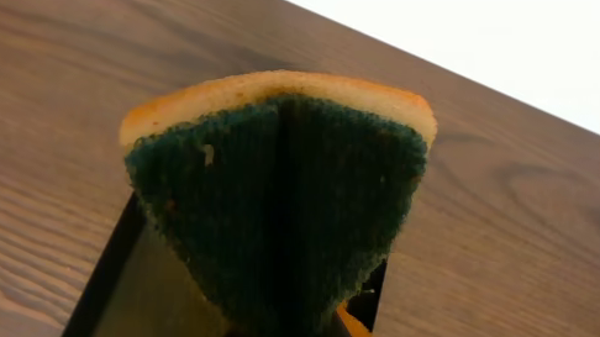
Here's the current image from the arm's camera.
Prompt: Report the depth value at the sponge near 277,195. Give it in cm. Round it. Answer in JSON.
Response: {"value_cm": 7}

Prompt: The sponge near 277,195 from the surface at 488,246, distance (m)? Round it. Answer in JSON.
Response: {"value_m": 0.36}

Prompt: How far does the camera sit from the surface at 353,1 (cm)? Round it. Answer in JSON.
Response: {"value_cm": 40}

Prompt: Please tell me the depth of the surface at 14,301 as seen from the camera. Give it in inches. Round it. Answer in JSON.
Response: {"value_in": 10}

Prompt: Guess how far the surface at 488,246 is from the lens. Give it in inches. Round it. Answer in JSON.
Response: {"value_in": 15}

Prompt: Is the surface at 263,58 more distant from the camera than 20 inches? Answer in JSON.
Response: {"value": false}

